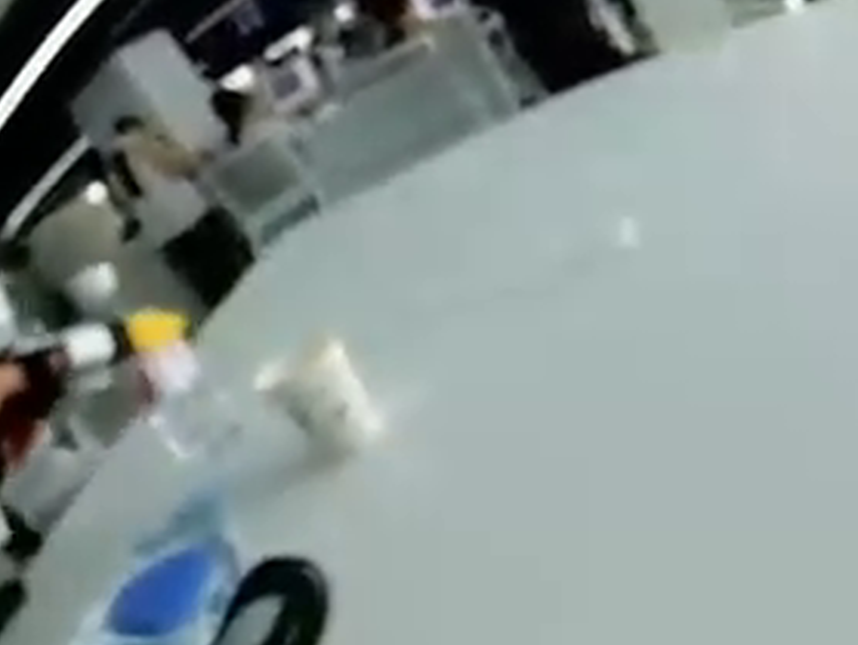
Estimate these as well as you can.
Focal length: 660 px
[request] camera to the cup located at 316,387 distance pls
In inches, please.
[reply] 18.0 in
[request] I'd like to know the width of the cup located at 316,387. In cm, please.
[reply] 5.8 cm
